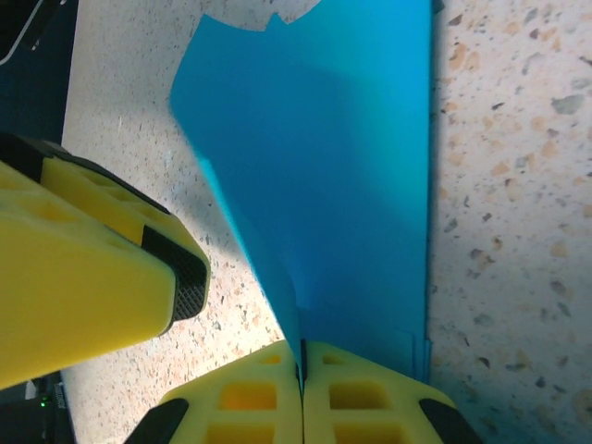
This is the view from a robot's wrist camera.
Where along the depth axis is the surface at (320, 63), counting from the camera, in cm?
around 11 cm
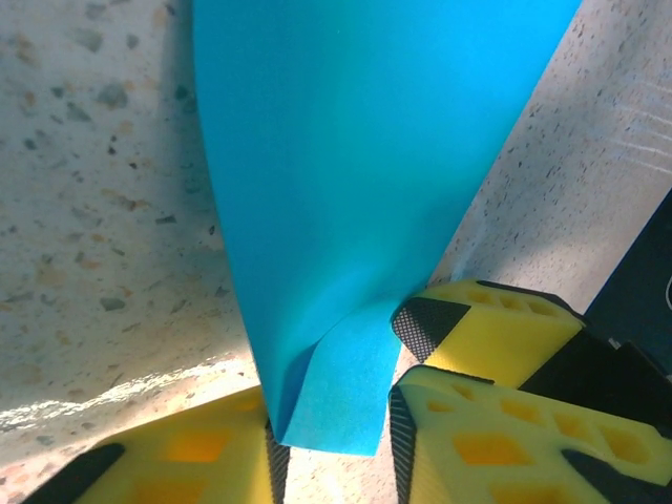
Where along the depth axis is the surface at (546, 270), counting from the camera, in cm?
around 26 cm
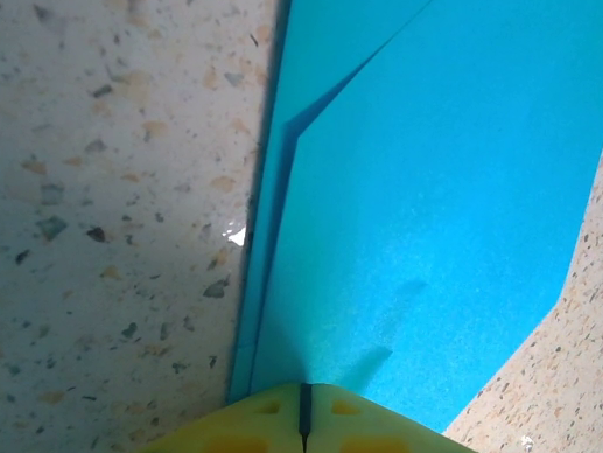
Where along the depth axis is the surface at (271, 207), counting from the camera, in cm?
around 7 cm
